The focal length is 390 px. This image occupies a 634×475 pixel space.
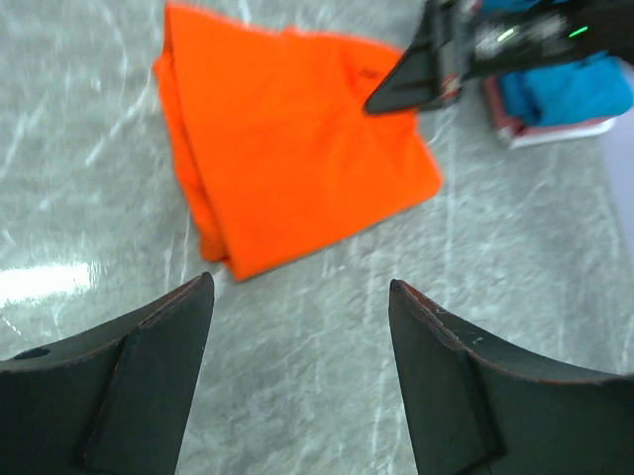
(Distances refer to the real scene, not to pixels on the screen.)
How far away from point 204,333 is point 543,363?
0.348ft

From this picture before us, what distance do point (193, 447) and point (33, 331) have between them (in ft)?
0.450

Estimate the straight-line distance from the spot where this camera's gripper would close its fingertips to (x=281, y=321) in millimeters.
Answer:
194

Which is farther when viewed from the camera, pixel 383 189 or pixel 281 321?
pixel 383 189

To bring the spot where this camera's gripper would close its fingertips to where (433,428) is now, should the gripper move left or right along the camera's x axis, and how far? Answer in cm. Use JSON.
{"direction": "right", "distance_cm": 3.4}

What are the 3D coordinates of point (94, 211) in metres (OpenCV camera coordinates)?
(-0.162, -0.021, 0.281)

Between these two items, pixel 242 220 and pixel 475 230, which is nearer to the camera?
pixel 242 220

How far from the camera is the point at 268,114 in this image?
34.6 centimetres

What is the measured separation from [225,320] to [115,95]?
19.9cm

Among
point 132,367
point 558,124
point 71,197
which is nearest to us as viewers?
point 132,367

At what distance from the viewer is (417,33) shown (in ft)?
1.239

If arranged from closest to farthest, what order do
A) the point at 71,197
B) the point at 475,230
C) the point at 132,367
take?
the point at 132,367 → the point at 71,197 → the point at 475,230

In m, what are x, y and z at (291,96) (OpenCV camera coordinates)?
(-0.022, -0.134, 0.362)

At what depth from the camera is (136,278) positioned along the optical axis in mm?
286

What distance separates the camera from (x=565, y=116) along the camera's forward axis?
1.673ft

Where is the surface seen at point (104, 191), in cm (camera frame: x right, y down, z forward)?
(-15.7, -3.6, 28.7)

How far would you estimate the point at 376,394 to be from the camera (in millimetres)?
367

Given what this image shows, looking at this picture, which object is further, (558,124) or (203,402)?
(558,124)

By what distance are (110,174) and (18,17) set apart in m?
0.130

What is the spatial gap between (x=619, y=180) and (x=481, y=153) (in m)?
0.359

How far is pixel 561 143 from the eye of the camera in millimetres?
623

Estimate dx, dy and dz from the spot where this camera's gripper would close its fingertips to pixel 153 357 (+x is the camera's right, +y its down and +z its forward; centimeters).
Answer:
(-3.5, 1.2, -5.3)

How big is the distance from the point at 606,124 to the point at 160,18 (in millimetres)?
719

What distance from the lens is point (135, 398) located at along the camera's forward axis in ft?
0.287

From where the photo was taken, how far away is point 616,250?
646 millimetres

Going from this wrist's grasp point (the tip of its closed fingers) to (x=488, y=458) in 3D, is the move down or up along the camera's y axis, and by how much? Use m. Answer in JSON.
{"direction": "down", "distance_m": 0.021}

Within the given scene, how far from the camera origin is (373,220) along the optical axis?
1.231ft
